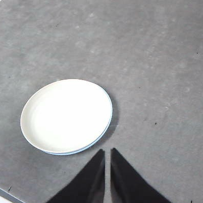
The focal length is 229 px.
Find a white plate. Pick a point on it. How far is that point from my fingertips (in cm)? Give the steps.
Where the fingertips would meet: pixel (108, 156), depth ≈ 12.3 cm
White plate: pixel (66, 115), depth ≈ 53.8 cm
Forward = object depth - fingertip depth = 53.8 - 12.3 = 41.5 cm
Right of the fingertips ≈ -9.6 cm
Down from the fingertips ≈ 0.3 cm
Distance = √(forward² + right² + down²) = √(41.5² + (-9.6)² + 0.3²) = 42.6 cm
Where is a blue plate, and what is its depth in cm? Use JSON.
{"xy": [102, 131], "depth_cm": 48.7}
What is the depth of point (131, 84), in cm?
57.4
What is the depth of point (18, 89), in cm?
62.4
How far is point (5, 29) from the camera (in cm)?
80.5
